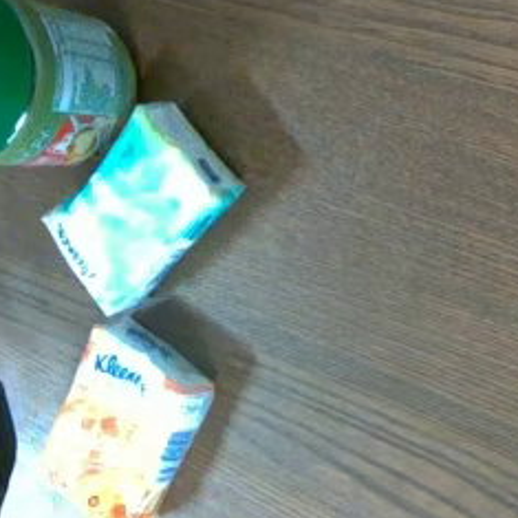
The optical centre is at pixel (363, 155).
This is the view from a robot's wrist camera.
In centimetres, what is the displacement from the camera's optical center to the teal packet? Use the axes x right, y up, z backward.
(-7.7, -1.3, -27.4)
